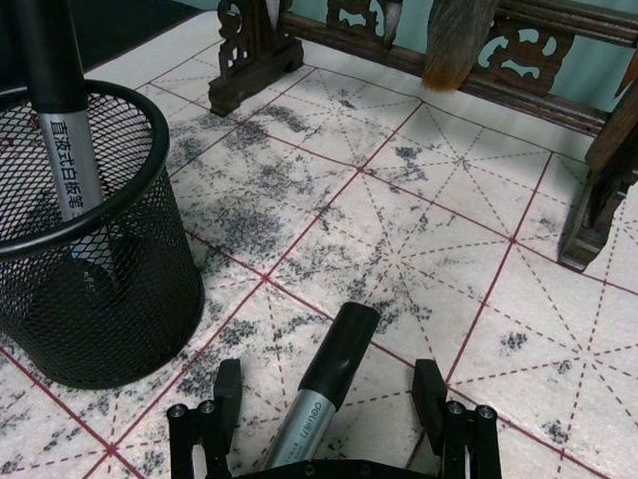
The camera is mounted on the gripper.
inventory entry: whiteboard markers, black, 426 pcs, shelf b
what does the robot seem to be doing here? picking up a marker, probably to put it away
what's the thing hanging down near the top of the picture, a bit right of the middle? it's the bristly brown head of a brush.
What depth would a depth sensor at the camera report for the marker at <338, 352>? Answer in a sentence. The range from the camera to the marker at <338, 352> is 18.1 cm.
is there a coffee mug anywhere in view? no, there isn't one
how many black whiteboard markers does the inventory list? 426 pcs
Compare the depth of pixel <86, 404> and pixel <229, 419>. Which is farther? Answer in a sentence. When pixel <86, 404> and pixel <229, 419> are compared by camera distance, the farther is pixel <86, 404>.
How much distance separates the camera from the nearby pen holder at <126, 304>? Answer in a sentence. Seen from the camera, the nearby pen holder at <126, 304> lies at a depth of 15.9 cm.
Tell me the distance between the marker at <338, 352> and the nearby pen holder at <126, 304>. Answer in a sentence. The 3D distance between the marker at <338, 352> and the nearby pen holder at <126, 304> comes to 8.7 cm.
